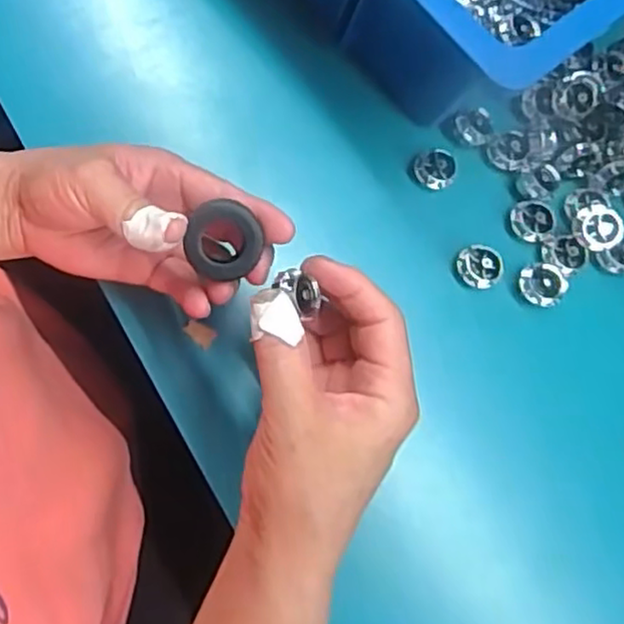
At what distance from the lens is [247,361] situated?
0.41 meters

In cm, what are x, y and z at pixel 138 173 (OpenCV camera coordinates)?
(-9.0, -7.3, 33.4)

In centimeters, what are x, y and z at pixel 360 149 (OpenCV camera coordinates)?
(2.8, -10.8, 44.2)

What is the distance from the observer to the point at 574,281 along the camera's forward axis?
46.0 cm

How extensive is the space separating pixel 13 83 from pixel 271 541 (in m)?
0.31

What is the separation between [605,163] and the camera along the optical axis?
462mm

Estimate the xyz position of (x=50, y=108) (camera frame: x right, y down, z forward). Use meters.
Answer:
(-0.169, -0.133, 0.404)

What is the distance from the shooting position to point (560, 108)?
0.46 meters

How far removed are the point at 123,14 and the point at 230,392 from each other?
254 mm

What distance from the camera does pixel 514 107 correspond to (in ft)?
1.55

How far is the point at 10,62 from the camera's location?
401mm

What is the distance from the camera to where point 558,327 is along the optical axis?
457mm

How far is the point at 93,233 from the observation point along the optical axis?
343 mm

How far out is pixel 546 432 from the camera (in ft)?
1.48

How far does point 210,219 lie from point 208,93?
14.5 centimetres

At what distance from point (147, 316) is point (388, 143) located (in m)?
0.19
